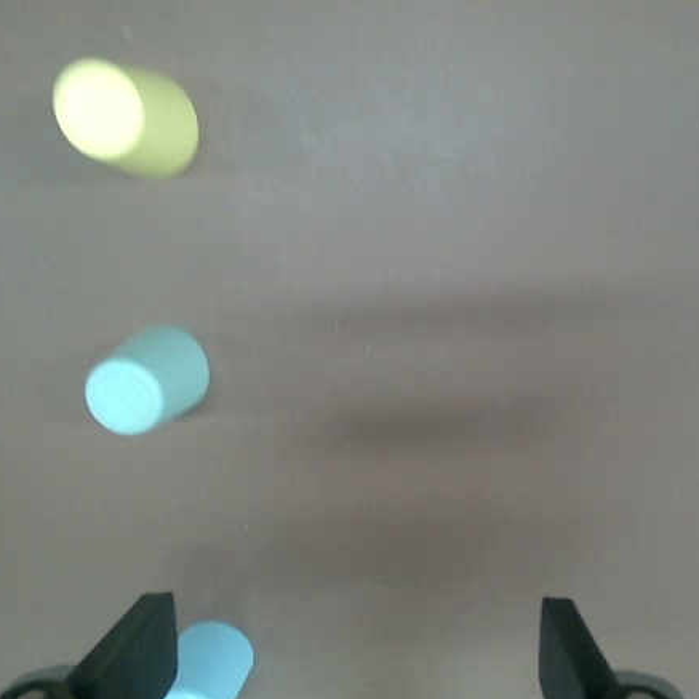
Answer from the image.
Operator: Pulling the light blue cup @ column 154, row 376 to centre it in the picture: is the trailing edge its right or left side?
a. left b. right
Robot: a. left
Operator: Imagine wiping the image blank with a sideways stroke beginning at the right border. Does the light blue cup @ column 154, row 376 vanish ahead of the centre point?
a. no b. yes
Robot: a. no
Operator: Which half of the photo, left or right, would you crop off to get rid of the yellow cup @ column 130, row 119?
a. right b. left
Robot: b. left
